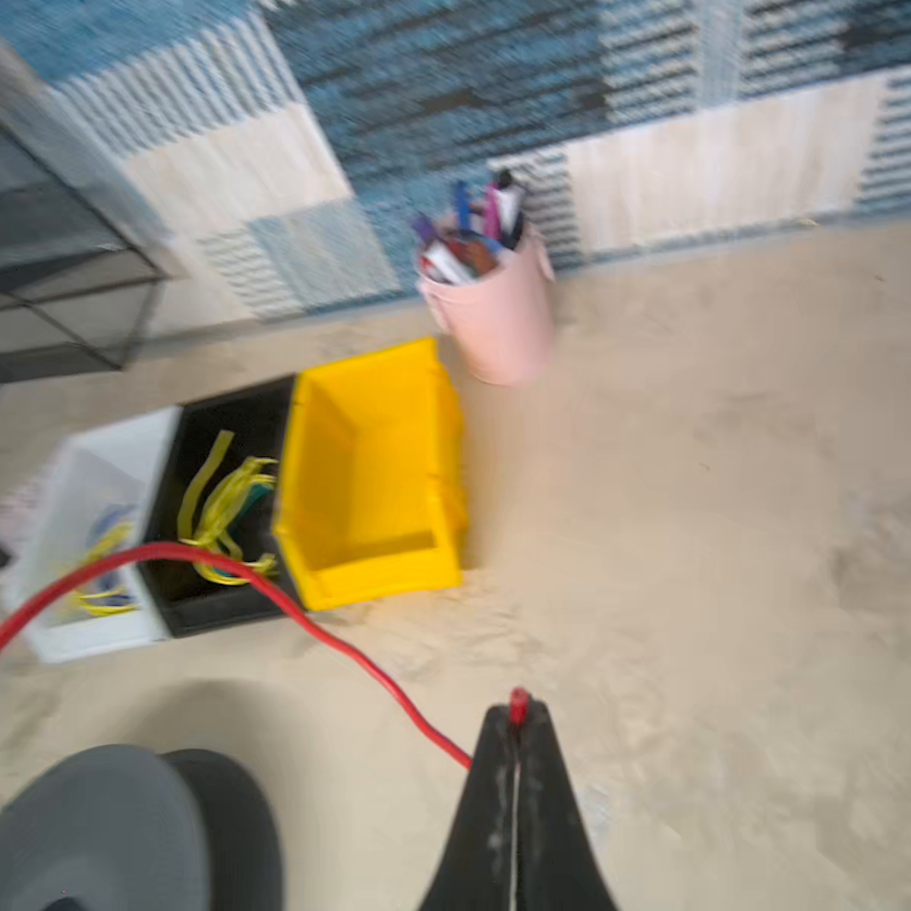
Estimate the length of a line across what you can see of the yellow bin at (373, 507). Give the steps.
Real size ≈ 18.3 cm
Edge pixels: (347, 360), (390, 594)
Size in the image = √((390 − 347)² + (594 − 360)²) = 238 px
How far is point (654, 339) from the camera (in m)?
0.46
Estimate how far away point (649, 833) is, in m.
0.29
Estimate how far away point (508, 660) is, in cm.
35.8
